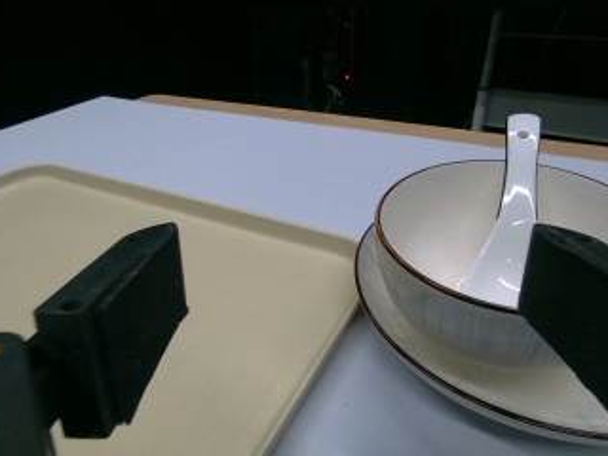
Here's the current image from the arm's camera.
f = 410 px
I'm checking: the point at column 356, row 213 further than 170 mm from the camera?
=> yes
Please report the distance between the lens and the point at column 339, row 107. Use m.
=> The depth is 1.952 m.
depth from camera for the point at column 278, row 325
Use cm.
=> 22.8 cm.
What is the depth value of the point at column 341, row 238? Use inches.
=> Approximately 10.8 in.
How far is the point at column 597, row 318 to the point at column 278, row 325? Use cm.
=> About 17.2 cm, straight-line.
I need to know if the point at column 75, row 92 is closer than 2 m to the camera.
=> yes
